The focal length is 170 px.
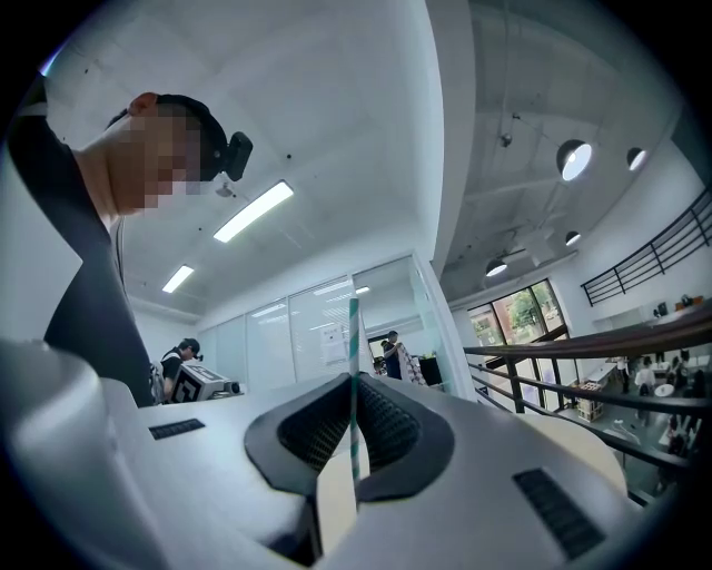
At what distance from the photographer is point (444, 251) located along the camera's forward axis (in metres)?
1.810

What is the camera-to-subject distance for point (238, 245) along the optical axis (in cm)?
281.9

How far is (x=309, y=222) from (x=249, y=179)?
116.6 centimetres

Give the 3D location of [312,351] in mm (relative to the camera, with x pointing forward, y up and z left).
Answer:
(2121, -841, 596)

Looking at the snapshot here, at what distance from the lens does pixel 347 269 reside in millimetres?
2321

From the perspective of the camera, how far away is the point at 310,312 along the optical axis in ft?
7.577

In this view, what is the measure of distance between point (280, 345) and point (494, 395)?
15.001 ft

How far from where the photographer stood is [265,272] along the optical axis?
2882 millimetres

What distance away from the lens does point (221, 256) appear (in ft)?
9.604

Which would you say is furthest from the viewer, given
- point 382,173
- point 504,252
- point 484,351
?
point 504,252

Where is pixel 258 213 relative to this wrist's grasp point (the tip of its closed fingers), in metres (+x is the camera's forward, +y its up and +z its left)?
(1.475, 0.864, 1.055)

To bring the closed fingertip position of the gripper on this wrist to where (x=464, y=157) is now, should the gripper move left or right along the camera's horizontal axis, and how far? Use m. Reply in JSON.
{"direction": "right", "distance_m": 0.680}

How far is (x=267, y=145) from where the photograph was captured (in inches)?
61.59

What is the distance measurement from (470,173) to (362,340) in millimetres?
3019

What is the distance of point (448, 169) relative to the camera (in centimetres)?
87.3

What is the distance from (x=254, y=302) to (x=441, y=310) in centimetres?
296.4

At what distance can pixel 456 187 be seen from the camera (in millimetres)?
1010

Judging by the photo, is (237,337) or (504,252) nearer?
(237,337)

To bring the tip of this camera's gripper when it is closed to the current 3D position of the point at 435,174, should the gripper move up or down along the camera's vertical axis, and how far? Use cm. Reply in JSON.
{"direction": "up", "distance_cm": 87.9}

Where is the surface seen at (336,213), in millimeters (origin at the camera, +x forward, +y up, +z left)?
(2696, 1269, 344)

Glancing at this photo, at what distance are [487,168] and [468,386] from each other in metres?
3.195

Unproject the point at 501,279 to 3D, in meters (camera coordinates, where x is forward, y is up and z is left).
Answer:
(3.717, 0.218, -3.893)

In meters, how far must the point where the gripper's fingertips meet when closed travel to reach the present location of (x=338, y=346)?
2.059

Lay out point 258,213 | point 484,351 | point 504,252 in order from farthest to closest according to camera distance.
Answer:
point 504,252, point 258,213, point 484,351

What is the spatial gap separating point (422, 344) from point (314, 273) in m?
3.252

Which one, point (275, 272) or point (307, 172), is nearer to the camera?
point (307, 172)

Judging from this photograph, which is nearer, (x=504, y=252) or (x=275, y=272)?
(x=275, y=272)
